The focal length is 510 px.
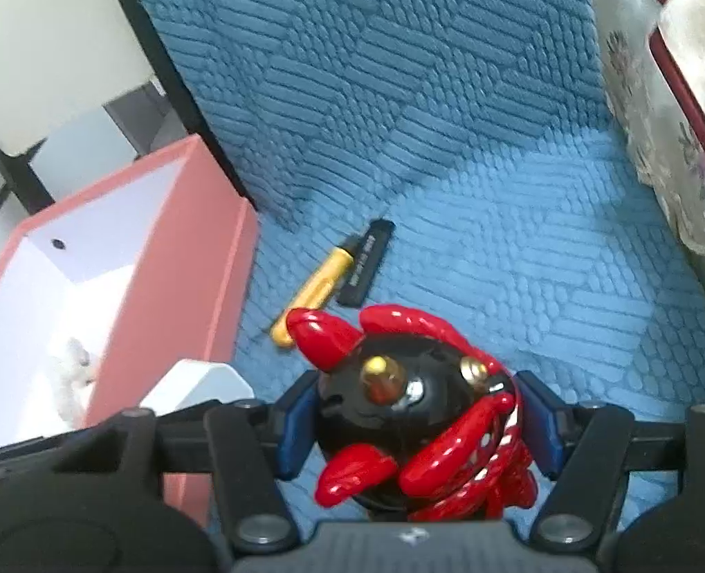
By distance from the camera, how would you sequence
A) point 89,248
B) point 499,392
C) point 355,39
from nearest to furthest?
1. point 499,392
2. point 355,39
3. point 89,248

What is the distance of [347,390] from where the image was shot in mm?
123

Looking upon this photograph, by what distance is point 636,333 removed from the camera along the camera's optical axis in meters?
0.293

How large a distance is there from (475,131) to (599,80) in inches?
4.79

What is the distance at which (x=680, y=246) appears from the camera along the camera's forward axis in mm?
312

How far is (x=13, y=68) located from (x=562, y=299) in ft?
1.984

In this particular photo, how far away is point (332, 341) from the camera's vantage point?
134 mm

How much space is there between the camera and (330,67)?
0.409 metres

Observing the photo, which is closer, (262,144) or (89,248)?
(262,144)

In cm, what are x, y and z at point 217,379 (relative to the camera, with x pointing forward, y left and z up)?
(21.6, 5.9, -4.1)

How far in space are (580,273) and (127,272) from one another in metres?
0.499

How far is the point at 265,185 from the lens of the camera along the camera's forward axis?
48.9 cm

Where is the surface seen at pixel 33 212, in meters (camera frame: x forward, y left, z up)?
(0.606, 0.444, 0.093)

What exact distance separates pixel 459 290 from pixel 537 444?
0.276m

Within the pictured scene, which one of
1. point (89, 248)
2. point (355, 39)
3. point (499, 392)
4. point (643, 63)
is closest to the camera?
point (499, 392)

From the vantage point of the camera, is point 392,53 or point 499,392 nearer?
point 499,392

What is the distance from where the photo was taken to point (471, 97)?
0.410 meters

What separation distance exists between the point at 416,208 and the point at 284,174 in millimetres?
127

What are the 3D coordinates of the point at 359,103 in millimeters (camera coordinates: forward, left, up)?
(430, -4, 160)

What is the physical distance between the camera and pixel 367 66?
0.405 metres

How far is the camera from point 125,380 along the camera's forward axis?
11.98 inches

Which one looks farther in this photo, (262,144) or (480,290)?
(262,144)

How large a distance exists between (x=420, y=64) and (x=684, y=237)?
25.2cm
